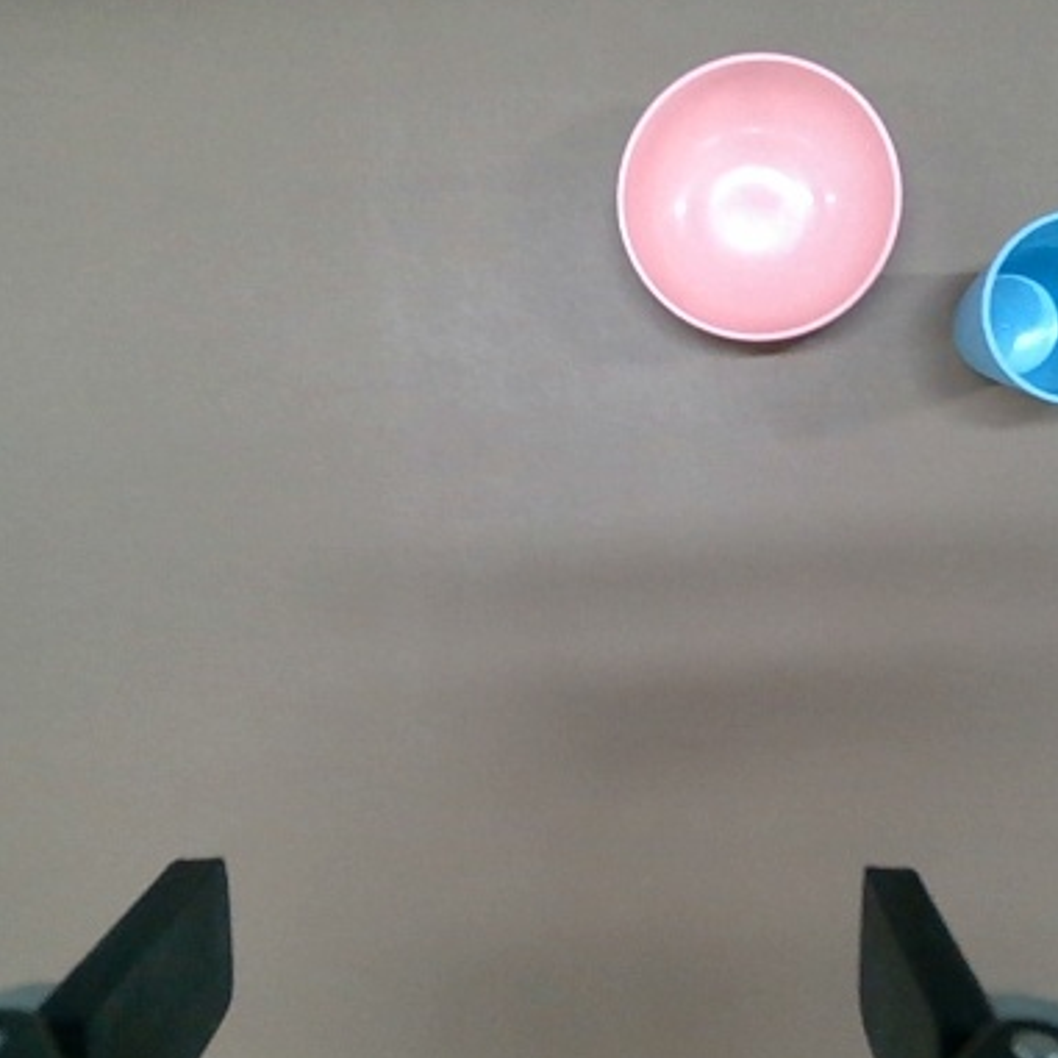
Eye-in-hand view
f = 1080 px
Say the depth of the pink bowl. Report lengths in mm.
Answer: 553 millimeters from the camera.
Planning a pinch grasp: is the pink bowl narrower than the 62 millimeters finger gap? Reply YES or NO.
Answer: NO.
